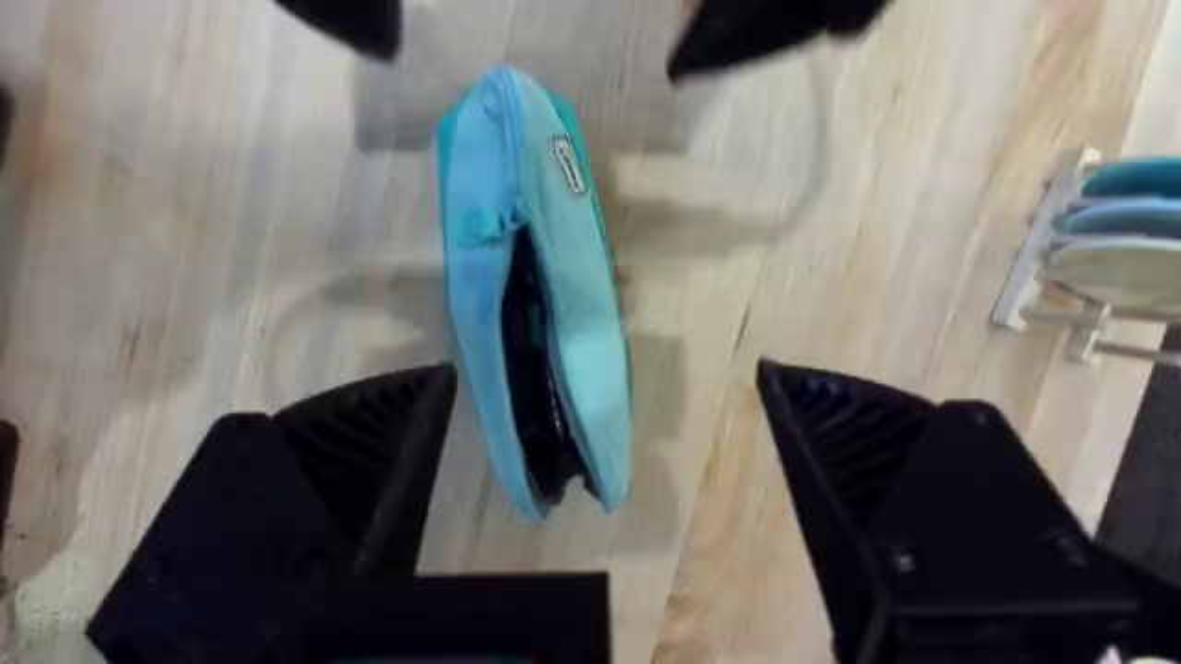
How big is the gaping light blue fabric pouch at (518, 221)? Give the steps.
Physical size ≈ 21.5 cm
Opposite edges: (492, 72), (566, 484)
Size in the image = √((566 − 492)² + (484 − 72)²) = 419 px
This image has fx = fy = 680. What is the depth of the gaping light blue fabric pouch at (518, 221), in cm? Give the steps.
Distance = focal length × physical size / size in the image = 680 × 21.5 / 419 = 34.9 cm
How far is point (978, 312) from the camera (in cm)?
45.6
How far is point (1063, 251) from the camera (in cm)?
41.1
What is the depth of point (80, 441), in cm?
36.6
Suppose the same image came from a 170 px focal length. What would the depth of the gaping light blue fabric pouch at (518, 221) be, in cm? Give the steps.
Distance = focal length × physical size / size in the image = 170 × 21.5 / 419 = 8.7 cm
